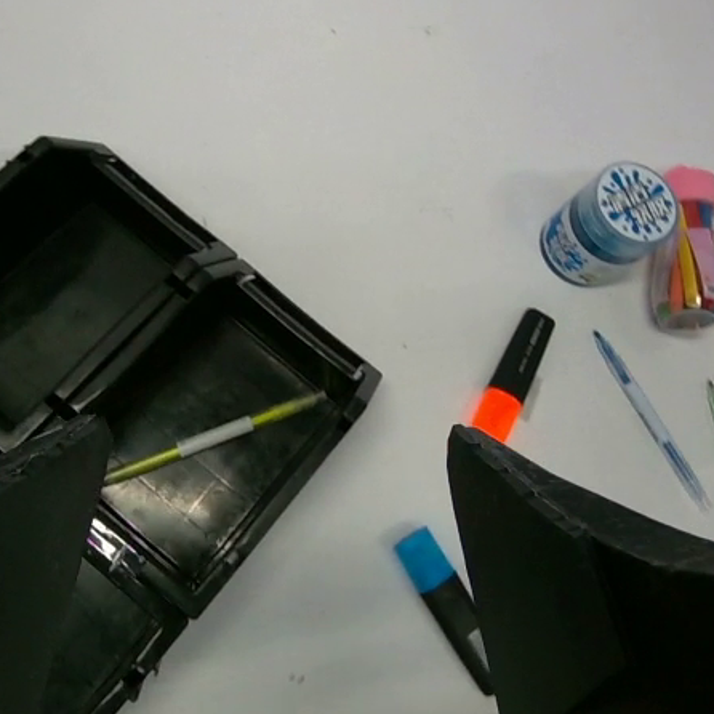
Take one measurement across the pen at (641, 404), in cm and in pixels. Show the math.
Physical size ≈ 14.6 cm
Edge pixels: (595, 331), (707, 508)
Apparent size = √((707 − 595)² + (508 − 331)²) = 209 px
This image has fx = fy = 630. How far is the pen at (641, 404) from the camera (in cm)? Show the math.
Distance = focal length × physical size / apparent size = 630 × 14.6 / 209 = 44.0 cm
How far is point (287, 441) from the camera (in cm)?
40.6
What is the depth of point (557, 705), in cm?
8.6
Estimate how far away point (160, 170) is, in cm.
44.8
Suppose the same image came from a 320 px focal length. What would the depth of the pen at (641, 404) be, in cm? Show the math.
Distance = focal length × physical size / apparent size = 320 × 14.6 / 209 = 22.4 cm
